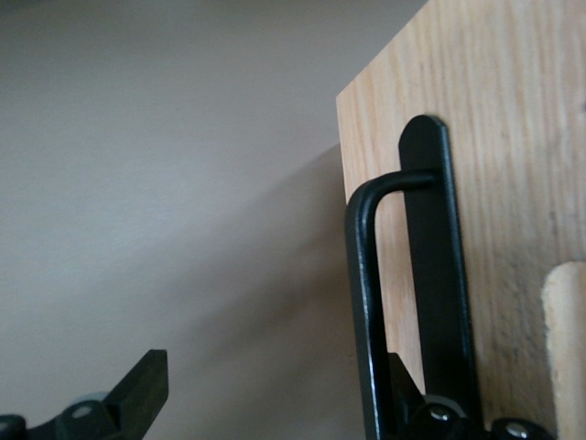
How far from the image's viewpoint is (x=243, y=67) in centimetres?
36.4

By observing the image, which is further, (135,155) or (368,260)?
(135,155)

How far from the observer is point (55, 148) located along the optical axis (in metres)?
0.323

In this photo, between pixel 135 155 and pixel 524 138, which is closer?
pixel 524 138

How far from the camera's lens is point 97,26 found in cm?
33.1

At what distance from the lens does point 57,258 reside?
32.2cm

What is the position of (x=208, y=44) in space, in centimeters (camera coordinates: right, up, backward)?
(-8.8, 18.1, -35.5)

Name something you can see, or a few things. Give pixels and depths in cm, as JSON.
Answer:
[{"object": "long thin black bar handle", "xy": [362, 302], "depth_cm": 12.2}]

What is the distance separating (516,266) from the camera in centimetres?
11.2

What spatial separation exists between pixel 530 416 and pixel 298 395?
29.7cm

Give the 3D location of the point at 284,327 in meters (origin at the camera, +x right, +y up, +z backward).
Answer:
(-0.012, -0.107, -0.371)

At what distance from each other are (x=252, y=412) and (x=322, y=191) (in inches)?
9.43

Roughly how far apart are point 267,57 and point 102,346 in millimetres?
328

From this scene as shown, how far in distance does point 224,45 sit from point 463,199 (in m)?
0.316

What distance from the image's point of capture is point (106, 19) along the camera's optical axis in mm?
333

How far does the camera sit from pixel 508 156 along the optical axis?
0.113 metres

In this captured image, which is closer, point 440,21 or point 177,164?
point 440,21

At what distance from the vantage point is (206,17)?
0.355 meters
